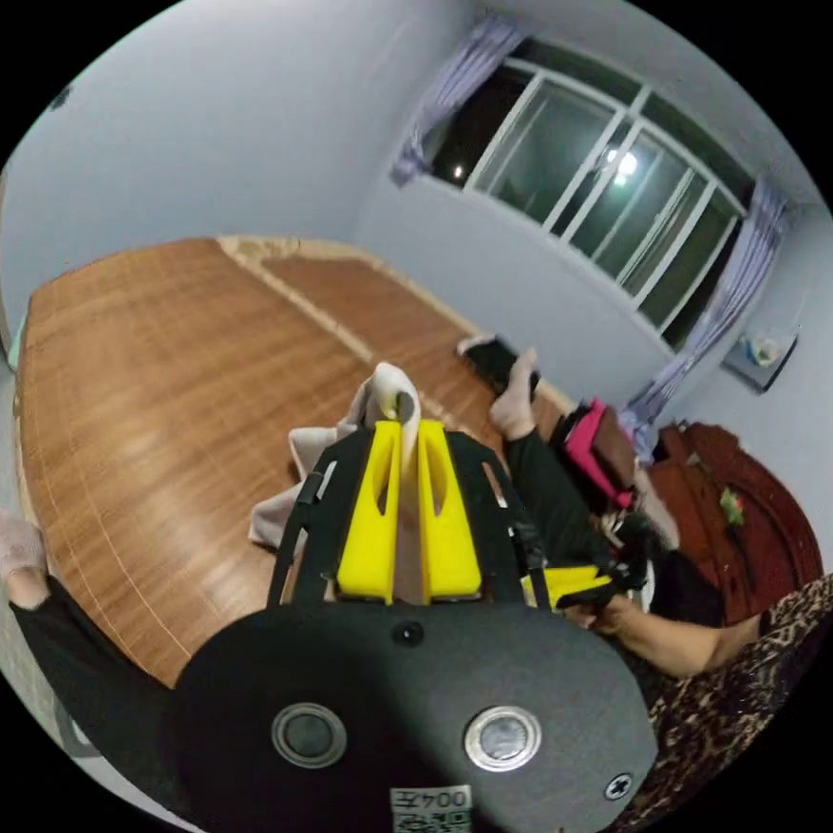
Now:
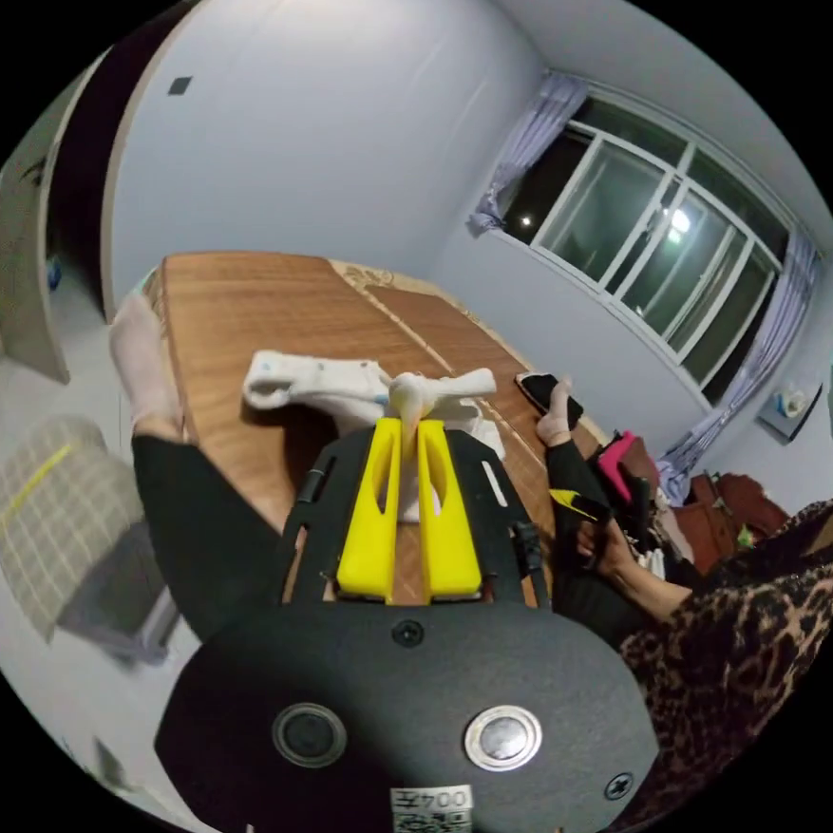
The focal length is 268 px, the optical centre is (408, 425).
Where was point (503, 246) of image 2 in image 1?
[432, 193]
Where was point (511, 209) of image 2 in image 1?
[440, 153]
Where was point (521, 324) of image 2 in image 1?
[459, 277]
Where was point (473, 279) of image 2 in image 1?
[401, 234]
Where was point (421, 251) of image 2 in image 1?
[339, 209]
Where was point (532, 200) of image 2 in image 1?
[463, 142]
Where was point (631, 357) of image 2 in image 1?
[582, 304]
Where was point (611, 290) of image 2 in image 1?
[556, 233]
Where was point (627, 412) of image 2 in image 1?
[581, 362]
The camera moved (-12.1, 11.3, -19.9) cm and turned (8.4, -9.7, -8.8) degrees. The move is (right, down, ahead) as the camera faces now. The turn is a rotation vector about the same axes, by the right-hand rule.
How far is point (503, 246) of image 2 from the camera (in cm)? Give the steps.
Same point in image 1: (432, 193)
Lens distortion: too large to triangulate
Depth by eye: about 222.6 cm
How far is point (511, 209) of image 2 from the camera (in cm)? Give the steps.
Same point in image 1: (440, 153)
Lens distortion: too large to triangulate
Depth by eye: about 212.1 cm
